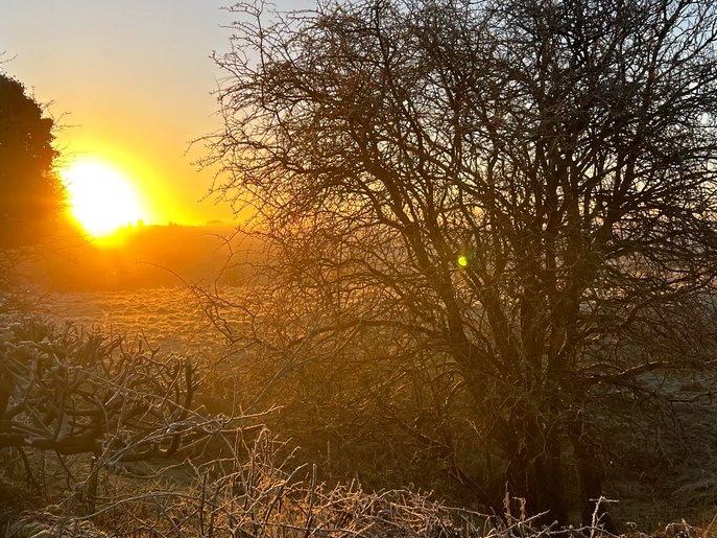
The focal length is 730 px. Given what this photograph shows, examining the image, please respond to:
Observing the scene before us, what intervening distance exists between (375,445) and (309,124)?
493cm

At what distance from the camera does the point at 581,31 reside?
29.3ft

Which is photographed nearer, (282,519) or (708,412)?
(282,519)

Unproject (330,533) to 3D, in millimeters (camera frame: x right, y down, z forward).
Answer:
(-163, 1430, 4063)

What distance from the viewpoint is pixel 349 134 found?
9141mm

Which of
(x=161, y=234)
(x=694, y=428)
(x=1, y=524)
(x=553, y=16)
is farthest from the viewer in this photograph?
(x=161, y=234)

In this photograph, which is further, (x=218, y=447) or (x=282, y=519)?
(x=218, y=447)

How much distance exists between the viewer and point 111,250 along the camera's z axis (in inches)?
1383

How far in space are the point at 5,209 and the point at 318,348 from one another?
35.4 ft

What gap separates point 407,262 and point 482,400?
6.25 feet

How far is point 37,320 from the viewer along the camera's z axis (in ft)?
26.1

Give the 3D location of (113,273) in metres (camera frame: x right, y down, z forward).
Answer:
(-11.17, 0.19, 32.46)

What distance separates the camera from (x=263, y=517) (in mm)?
4370

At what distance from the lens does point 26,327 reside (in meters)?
7.41

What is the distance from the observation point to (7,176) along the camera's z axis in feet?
53.7

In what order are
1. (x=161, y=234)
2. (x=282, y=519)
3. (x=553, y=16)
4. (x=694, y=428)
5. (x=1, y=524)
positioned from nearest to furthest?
1. (x=282, y=519)
2. (x=1, y=524)
3. (x=553, y=16)
4. (x=694, y=428)
5. (x=161, y=234)

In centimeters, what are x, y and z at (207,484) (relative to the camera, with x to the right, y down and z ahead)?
(-97, 136, 466)

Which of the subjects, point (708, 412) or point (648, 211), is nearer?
point (648, 211)

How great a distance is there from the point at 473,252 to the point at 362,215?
57.0 inches

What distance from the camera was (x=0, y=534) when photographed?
6084 mm

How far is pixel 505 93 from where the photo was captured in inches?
347

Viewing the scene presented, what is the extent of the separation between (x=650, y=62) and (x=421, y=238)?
11.1 ft

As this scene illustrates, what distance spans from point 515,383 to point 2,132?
13.5 meters
